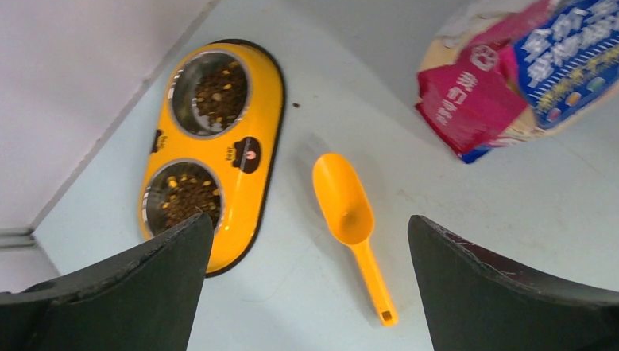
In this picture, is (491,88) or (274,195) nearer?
(491,88)

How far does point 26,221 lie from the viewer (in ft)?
2.06

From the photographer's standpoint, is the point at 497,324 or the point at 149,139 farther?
the point at 149,139

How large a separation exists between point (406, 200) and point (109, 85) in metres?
0.51

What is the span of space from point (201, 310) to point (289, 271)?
0.16m

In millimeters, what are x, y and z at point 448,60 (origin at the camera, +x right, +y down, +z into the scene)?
(121, -100, 297)

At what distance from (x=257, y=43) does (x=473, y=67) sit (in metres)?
0.38

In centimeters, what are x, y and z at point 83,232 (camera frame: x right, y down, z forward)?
(-39.8, 9.9, 59.8)

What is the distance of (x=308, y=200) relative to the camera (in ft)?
1.62

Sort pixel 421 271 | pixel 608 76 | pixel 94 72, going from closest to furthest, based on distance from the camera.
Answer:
pixel 421 271
pixel 608 76
pixel 94 72

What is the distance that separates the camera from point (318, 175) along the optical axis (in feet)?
1.44

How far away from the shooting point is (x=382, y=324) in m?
0.45

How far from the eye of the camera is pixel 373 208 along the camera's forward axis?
46.8 cm

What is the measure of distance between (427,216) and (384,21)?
11.29 inches

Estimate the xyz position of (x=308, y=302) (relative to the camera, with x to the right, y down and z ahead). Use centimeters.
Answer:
(-0.1, 17.7, 47.5)

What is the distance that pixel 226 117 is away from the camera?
53.0cm

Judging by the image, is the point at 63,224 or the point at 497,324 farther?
the point at 63,224

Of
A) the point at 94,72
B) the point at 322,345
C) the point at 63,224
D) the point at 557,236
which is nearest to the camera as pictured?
the point at 557,236

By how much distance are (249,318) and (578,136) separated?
1.633 ft

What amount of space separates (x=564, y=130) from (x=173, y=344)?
488 millimetres

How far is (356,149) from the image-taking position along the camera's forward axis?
1.593 feet

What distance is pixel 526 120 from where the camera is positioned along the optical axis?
297mm

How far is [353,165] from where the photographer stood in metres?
0.48
